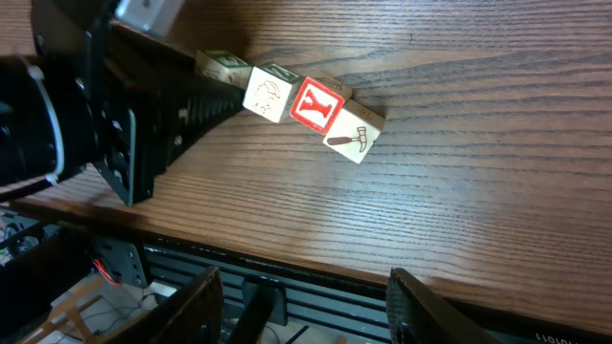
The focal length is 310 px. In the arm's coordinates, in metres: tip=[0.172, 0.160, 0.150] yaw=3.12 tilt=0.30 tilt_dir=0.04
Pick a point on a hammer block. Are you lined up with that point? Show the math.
Hammer block: at (358, 125)
Where the gripper would land: (361, 142)
Offset right in the image: about -0.003 m
Offset up in the image: about 0.011 m
Image right, in the arm's axes = (cos(yaw), sin(yaw)) = (cos(3.12), sin(3.12)) = (-1.000, 0.022)
Image up, in the arm's axes = (-sin(yaw), cos(yaw)) = (-0.022, -1.000)
Move = offset right * image right + offset up * image up = -0.003 * (-1.000, 0.022) + 0.011 * (-0.022, -1.000) = (0.003, -0.011) m
Goal = tip + move = (0.172, 0.160) + (0.003, -0.011) = (0.175, 0.149) m
Distance to move = sqrt(0.003^2 + (-0.011)^2) = 0.011 m
Lined up (within 0.02 m)? 0.011 < 0.02, so yes
